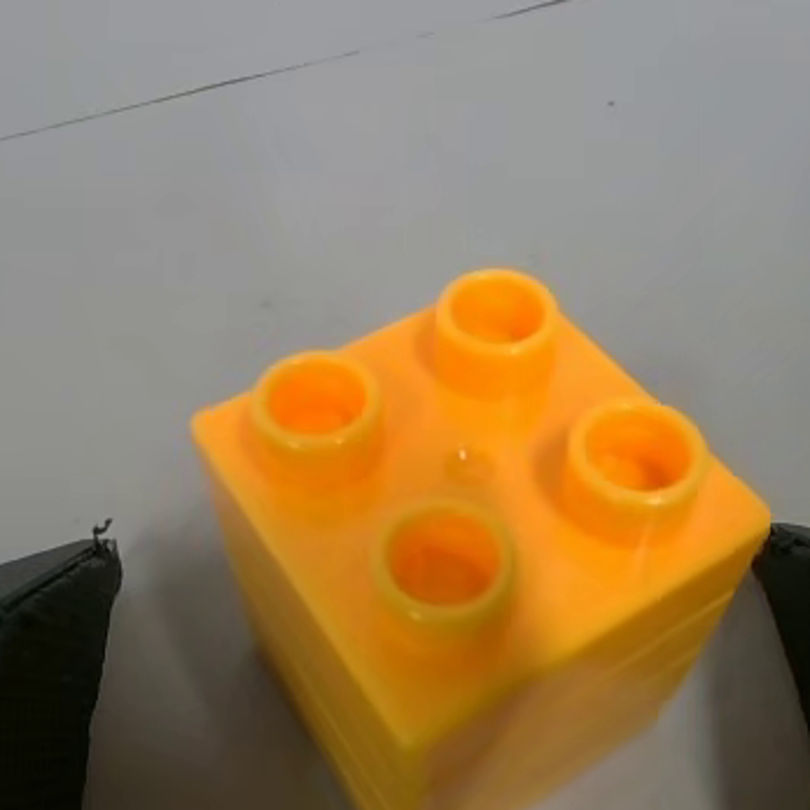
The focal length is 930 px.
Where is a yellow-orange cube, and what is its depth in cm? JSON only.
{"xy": [491, 549], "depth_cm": 6.7}
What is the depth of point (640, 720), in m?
0.086
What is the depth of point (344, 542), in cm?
7.1
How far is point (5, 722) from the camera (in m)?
0.069
